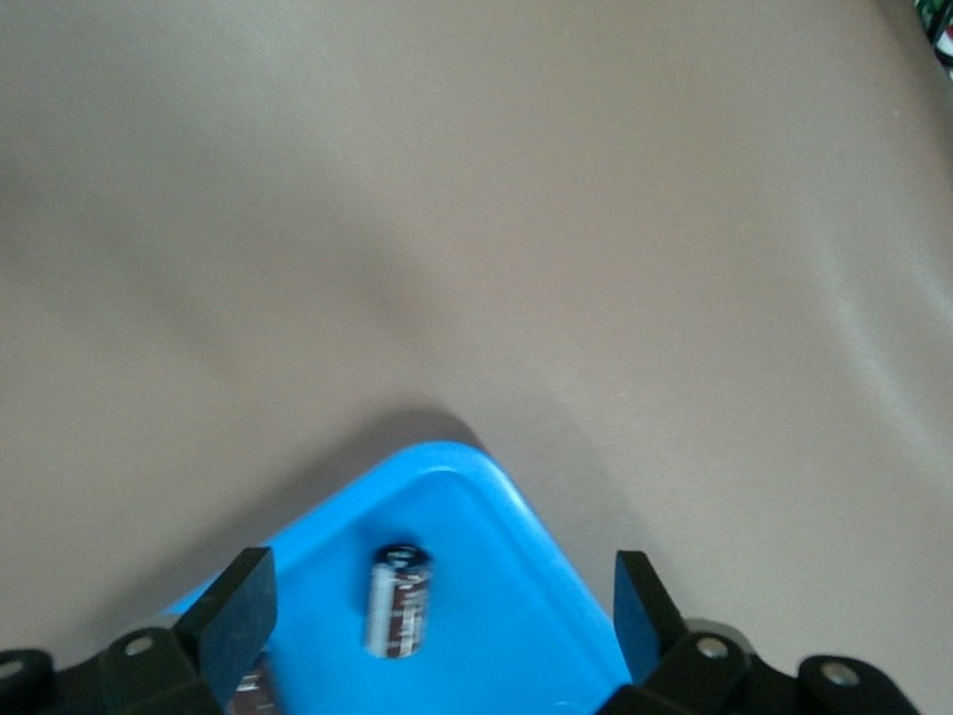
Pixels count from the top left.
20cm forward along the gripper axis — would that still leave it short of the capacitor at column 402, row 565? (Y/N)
N
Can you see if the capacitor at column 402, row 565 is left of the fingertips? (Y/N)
Y
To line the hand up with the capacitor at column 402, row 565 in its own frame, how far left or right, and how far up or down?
left by 2.9cm, down by 4.8cm
